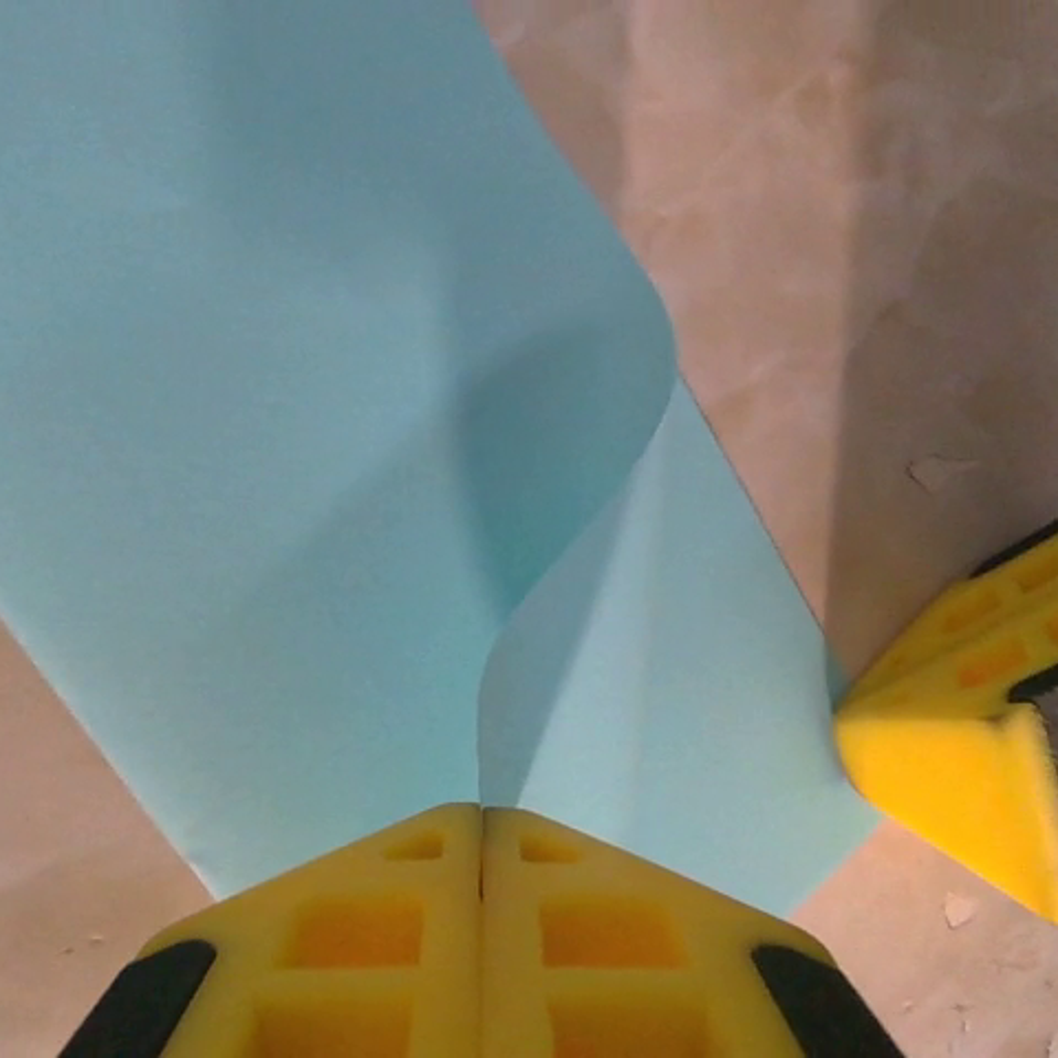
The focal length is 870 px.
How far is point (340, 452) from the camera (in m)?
0.118
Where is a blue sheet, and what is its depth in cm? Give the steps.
Location: (232, 318)
Edge pixels: (14, 632), (618, 238)
Size in pixels = √((618 − 14)² + (632 − 238)²) = 721 px
Actual size ≈ 10.0 cm
Distance = focal length × actual size ÷ size in pixels = 870 × 10.0 ÷ 721 = 12.1 cm
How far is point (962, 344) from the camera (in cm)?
15.6
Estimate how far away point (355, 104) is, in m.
0.119
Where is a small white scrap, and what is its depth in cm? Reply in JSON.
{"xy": [962, 909], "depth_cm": 15.4}
